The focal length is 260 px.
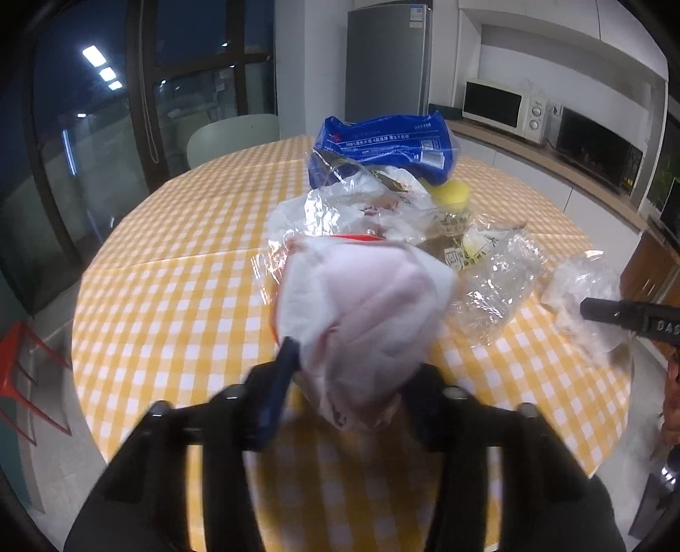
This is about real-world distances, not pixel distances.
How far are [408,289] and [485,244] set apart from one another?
0.15 meters

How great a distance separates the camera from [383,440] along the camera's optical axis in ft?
0.38

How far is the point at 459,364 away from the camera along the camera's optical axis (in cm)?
14.8

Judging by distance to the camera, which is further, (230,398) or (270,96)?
(270,96)

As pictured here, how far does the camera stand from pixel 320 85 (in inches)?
49.96

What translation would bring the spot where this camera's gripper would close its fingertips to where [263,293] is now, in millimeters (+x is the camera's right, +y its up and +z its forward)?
(-61, 25, 61)

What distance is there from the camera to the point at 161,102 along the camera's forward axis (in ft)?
3.48

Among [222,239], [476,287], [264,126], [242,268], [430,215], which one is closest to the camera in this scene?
[476,287]

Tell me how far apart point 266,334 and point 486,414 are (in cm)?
13.8

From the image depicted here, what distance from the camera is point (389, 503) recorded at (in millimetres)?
89

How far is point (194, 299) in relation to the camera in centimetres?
18.4

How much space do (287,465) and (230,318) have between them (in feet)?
0.35

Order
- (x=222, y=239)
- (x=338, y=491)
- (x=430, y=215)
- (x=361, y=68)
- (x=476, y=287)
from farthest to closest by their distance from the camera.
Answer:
1. (x=361, y=68)
2. (x=222, y=239)
3. (x=430, y=215)
4. (x=476, y=287)
5. (x=338, y=491)

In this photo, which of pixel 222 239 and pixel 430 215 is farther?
pixel 222 239

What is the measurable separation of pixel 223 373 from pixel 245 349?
21 mm

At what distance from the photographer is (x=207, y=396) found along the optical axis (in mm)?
128

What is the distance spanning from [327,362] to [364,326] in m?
0.02

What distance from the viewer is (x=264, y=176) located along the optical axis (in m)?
0.38

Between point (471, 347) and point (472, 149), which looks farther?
point (472, 149)

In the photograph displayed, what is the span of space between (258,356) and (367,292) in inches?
4.04

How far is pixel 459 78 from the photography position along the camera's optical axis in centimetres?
102.1

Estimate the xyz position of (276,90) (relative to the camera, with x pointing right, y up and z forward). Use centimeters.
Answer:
(-48.8, 136.3, 145.5)

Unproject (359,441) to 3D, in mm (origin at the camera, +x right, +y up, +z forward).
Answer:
(7, -81, 115)

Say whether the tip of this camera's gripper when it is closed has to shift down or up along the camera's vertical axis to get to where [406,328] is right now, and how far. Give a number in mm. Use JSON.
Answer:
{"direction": "up", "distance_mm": 20}

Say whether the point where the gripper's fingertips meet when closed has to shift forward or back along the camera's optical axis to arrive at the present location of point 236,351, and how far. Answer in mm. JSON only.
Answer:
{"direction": "forward", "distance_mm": 22}

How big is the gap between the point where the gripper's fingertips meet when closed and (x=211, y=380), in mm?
85

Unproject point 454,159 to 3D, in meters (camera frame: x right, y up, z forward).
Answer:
(0.111, 0.124, 0.227)
